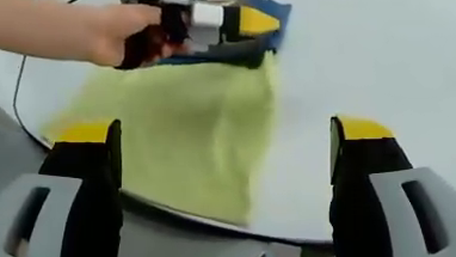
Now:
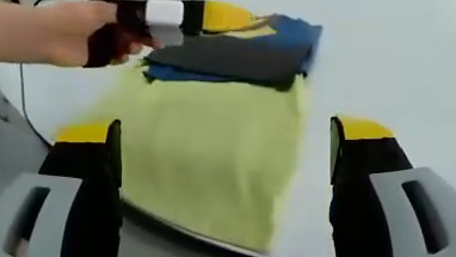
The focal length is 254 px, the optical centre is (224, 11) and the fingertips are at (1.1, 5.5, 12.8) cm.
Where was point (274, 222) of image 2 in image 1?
[250, 197]
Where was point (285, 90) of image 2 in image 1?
[255, 67]
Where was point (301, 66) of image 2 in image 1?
[270, 43]
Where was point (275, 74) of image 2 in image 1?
[245, 53]
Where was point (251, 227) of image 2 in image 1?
[229, 202]
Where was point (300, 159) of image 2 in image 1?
[272, 134]
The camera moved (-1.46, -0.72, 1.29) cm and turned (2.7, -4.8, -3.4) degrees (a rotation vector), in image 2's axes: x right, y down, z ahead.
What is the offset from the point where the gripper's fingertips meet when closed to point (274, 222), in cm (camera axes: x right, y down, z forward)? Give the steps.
Match in image 1: (250, 197)
Lens distortion: too large to triangulate
Depth by eye: about 16.9 cm
Right of the camera: about 4.6 cm
Down from the camera: about 19.3 cm
Offset = (right, down, depth) - fingertips = (4.6, 19.3, 16.9) - (1.1, 5.5, 12.8) = (3.5, 13.8, 4.1) cm
Between the fingers? no
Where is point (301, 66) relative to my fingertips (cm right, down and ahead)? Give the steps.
Match in image 1: (270, 43)
Lens distortion: too large to triangulate
Depth by eye: about 35.5 cm
Right of the camera: about 11.4 cm
Down from the camera: about 8.0 cm
Offset = (right, down, depth) - fingertips = (11.4, 8.0, 35.5) - (1.1, 5.5, 12.8) = (10.3, 2.5, 22.7) cm
Between the fingers? no
